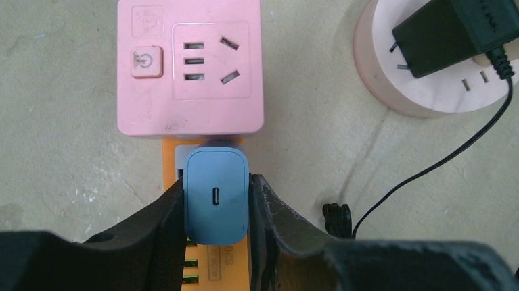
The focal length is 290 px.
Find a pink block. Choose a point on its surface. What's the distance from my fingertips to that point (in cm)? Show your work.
Where the fingertips would meet: pixel (223, 179), depth ~ 14.8 cm
Pink block: pixel (189, 63), depth ~ 11.4 cm
Ahead = object depth - fingertip depth = 11.4 - 14.8 = -3.4 cm
Right of the fingertips ~ -1.1 cm
Down from the fingertips ~ -5.1 cm
Straight-line distance = sqrt(ahead**2 + right**2 + down**2) = sqrt((-3.4)**2 + (-1.1)**2 + (-5.1)**2) = 6.2 cm
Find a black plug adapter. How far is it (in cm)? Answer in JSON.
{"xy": [467, 22], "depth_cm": 12.9}
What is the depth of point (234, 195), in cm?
12.1
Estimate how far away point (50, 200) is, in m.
0.203
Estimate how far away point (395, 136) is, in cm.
20.6
